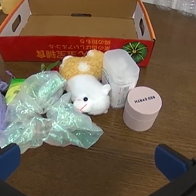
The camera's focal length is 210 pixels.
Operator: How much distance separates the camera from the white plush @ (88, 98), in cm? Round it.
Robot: Approximately 32 cm
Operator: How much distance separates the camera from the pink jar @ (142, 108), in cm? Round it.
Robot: Approximately 30 cm
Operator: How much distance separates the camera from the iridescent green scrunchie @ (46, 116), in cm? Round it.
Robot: Approximately 31 cm
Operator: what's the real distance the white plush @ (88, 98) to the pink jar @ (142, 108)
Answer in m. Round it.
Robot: Approximately 0.08 m
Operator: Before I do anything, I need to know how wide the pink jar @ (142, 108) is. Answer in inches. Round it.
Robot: Approximately 2 in
